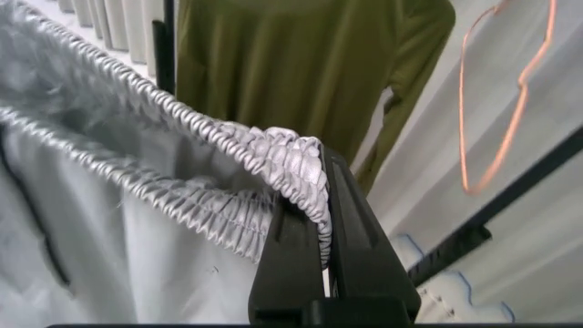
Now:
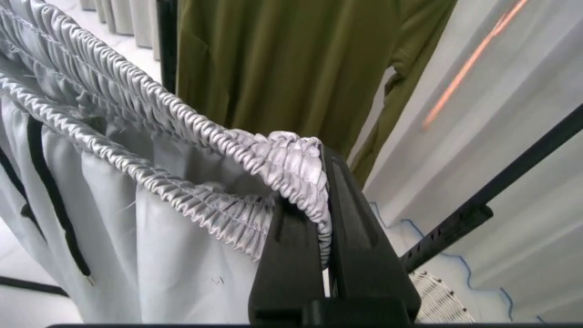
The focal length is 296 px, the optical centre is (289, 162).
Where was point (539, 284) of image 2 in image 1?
[540, 300]
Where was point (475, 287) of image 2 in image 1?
[476, 305]
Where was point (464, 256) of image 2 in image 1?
[463, 272]
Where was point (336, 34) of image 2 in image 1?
[330, 55]
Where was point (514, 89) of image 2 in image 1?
[508, 105]
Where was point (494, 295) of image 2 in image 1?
[495, 311]
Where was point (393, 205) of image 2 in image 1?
[391, 216]
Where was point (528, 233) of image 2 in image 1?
[527, 248]
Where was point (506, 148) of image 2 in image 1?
[502, 163]
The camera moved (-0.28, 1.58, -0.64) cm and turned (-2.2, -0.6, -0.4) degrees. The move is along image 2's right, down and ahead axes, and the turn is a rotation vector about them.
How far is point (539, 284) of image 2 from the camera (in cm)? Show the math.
In image 1: (540, 300)
Lens distortion: too large to triangulate
Depth by eye ≈ 107.8 cm
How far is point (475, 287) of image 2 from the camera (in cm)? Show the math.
In image 1: (476, 305)
Lens distortion: small
With the camera's turn undone = (476, 305) rotated by (2.2, 0.6, 0.4) degrees = (476, 293)
Disparity in y = 293 − 287 = 6 px, too small to triangulate
Depth by eye ≈ 120.5 cm
